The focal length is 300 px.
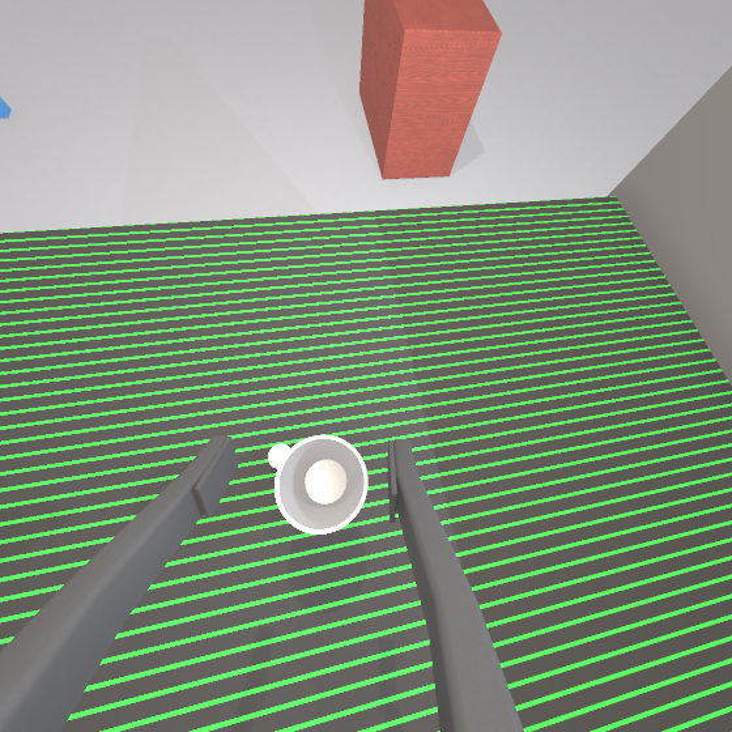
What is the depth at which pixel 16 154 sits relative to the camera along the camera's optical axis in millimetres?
1446

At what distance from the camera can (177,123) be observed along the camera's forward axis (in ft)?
5.312

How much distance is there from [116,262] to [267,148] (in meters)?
1.649

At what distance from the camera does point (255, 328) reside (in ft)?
1.135

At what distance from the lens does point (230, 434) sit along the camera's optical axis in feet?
0.994

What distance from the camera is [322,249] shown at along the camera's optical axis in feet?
1.294

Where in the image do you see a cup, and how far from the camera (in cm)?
(320, 484), 29.0 cm

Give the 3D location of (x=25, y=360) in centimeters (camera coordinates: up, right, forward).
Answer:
(0.6, -35.2, 31.0)

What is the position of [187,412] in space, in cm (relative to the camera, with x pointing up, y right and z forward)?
(-4.7, -18.2, 30.7)

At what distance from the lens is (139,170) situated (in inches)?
58.26

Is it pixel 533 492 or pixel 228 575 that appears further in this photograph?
pixel 533 492

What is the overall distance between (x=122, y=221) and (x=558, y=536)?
1.874 metres

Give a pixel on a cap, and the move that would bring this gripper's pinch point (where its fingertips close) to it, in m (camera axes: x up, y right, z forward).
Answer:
(277, 454), offset (-0.039, -0.055, 0.130)

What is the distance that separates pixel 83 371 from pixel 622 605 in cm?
57.7

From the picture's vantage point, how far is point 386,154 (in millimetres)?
1483

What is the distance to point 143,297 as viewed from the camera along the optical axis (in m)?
0.347

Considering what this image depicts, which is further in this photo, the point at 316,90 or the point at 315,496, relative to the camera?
the point at 316,90

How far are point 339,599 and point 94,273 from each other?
0.439 meters
